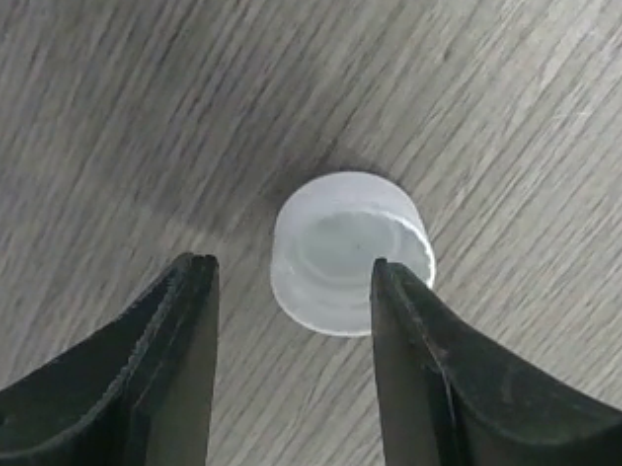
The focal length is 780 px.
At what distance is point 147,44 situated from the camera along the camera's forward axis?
0.141 m

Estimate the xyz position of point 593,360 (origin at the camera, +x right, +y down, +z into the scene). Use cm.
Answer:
(6.3, 2.8, 17.4)

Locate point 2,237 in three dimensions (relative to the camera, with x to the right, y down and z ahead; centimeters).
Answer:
(-6.5, 0.1, 16.4)

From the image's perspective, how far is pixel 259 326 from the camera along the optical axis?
17.2 cm

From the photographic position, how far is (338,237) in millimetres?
149

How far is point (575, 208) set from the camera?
15.5 cm

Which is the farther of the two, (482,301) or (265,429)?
(265,429)

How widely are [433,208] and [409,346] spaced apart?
0.201 ft

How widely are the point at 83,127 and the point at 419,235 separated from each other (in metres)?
0.068

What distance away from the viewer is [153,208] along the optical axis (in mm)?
159

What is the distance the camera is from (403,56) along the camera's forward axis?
0.140 metres

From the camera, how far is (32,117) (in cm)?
14.9

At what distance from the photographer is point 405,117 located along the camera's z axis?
0.146m

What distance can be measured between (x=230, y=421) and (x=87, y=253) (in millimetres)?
54

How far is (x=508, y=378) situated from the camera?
0.290 feet

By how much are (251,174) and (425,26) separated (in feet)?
0.145

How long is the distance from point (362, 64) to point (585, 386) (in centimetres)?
9.1

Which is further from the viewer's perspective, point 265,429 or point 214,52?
point 265,429

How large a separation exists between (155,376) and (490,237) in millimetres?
89

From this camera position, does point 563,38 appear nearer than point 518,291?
Yes

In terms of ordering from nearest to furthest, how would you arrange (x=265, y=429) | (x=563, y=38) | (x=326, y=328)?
(x=563, y=38), (x=326, y=328), (x=265, y=429)

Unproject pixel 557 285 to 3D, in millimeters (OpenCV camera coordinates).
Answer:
(52, 11, 164)

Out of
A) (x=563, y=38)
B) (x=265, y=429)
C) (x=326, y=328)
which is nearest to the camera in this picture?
(x=563, y=38)
